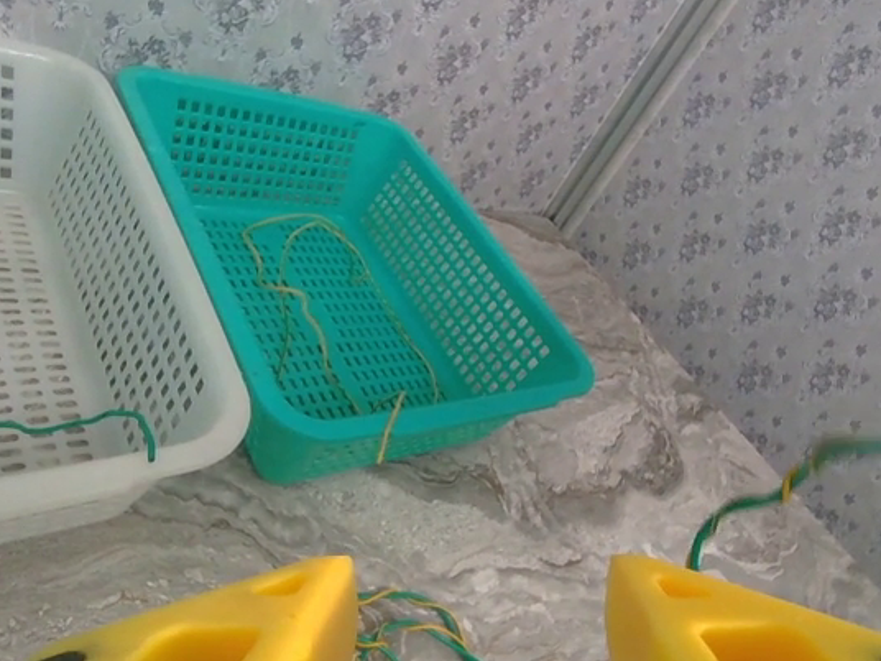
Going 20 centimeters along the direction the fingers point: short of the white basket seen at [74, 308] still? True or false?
true
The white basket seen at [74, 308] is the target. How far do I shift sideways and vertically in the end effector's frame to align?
26.1 centimeters left, 8.2 centimeters down
